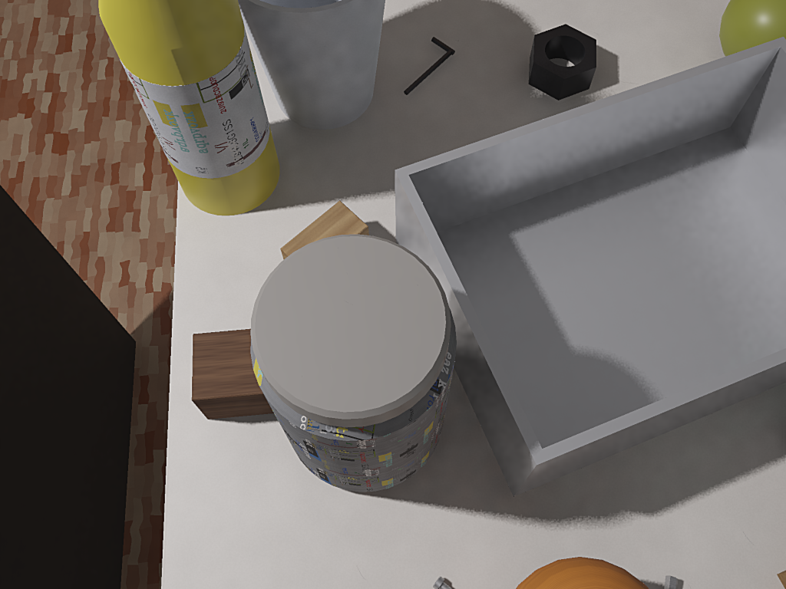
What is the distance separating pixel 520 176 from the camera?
0.42 meters

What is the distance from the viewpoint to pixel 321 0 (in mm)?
467

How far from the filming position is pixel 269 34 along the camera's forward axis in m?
0.40

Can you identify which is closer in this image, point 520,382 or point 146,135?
point 520,382

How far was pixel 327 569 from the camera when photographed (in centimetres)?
37.0

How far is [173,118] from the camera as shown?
371 millimetres

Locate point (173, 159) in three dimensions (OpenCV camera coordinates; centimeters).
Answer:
(-11.8, -7.3, 41.2)

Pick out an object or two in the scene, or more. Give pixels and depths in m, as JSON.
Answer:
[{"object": "nut", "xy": [567, 50], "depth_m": 0.492}, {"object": "bin", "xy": [613, 262], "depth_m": 0.434}]

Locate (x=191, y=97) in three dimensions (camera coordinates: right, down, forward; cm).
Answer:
(-9.3, -9.2, 35.7)

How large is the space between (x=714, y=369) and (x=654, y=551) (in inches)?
3.99

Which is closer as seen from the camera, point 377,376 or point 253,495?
point 377,376

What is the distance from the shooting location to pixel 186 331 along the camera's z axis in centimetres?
42.3

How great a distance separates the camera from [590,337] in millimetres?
415

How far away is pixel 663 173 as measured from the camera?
45.9cm

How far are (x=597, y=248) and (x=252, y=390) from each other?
0.685 feet

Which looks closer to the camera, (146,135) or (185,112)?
(185,112)

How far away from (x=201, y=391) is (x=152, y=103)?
0.458 ft

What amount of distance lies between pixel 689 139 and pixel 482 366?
8.74 inches
